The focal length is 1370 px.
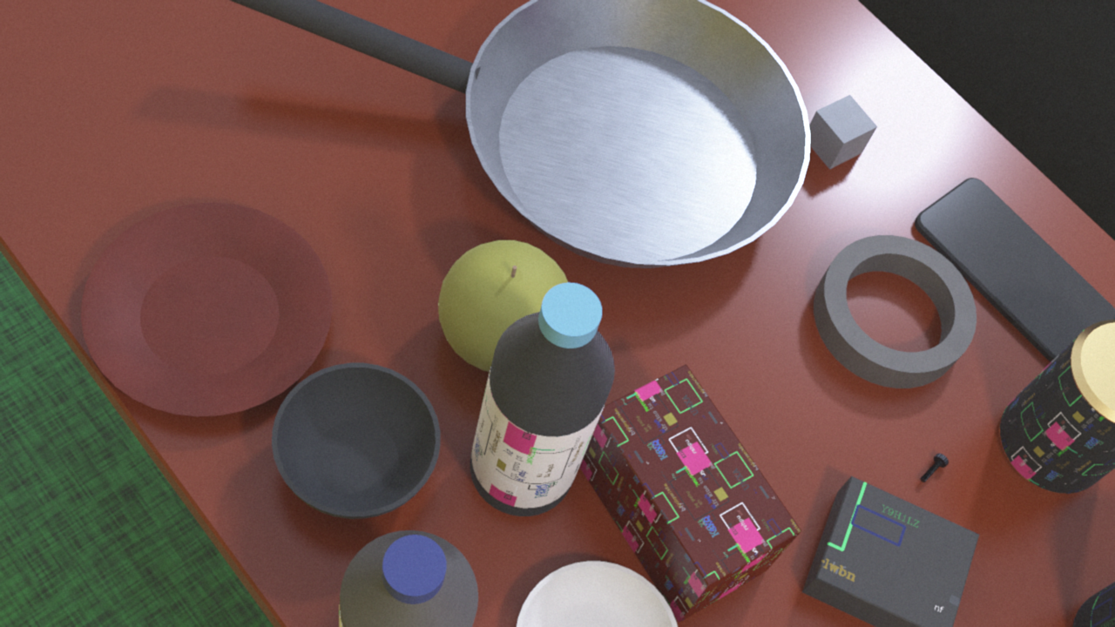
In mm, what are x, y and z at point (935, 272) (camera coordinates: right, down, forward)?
(259, -28, 938)

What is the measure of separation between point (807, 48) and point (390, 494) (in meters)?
0.48

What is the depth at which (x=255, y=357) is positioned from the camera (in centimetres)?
85.7

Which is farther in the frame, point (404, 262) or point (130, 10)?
point (130, 10)

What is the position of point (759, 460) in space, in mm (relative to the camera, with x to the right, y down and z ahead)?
(129, 94, 877)

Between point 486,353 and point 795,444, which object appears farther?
point 795,444

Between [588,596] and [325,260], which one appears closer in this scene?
[588,596]

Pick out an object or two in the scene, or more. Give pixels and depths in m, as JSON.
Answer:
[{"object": "plate", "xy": [206, 309], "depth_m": 0.868}, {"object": "can", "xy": [1066, 416], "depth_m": 0.831}]

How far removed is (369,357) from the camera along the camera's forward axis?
0.87 metres

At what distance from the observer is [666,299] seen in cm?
92.5

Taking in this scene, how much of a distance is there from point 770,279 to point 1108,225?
43.6cm

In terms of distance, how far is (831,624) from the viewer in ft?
2.73

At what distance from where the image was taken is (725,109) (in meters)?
1.01

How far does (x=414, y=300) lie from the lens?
0.90m

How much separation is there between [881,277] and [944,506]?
0.17 m

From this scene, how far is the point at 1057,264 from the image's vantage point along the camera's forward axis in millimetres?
976

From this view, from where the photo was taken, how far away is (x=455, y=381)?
0.87 metres

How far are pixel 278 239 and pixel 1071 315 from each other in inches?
21.45
